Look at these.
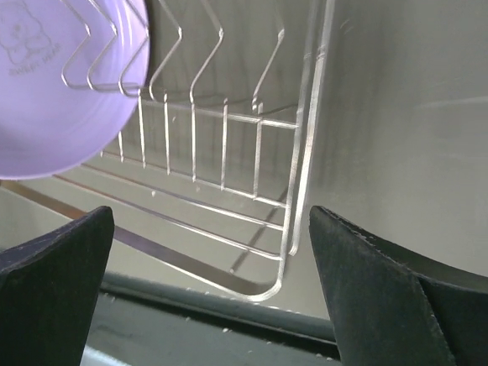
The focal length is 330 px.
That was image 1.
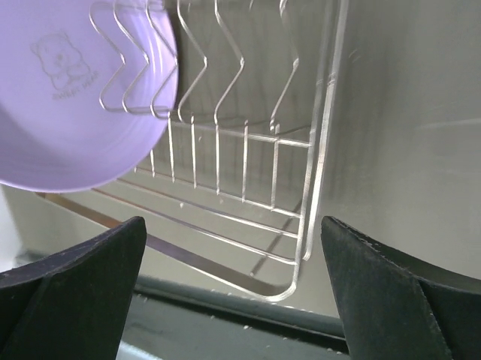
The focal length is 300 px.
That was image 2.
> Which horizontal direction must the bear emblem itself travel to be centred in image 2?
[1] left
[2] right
2
